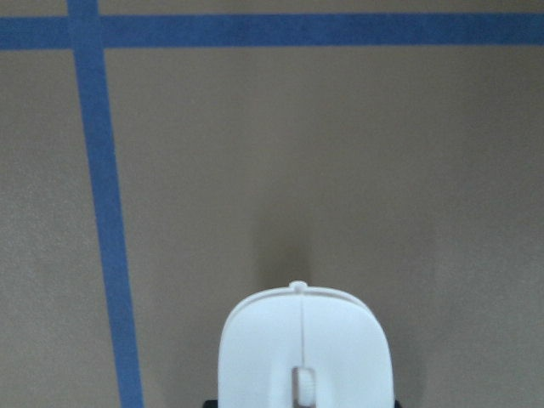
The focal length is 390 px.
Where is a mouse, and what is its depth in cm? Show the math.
Pixel: (303, 346)
Endpoints: (220, 344), (388, 344)
Size in pixels = 388 − 220 = 168 px
Physical size ≈ 5.6 cm
Distance from the camera = focal length × physical size ÷ size in pixels = 390 × 5.6 ÷ 168 = 13.0 cm
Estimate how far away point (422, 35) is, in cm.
13.6
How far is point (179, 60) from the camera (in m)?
0.137
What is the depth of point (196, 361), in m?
0.170
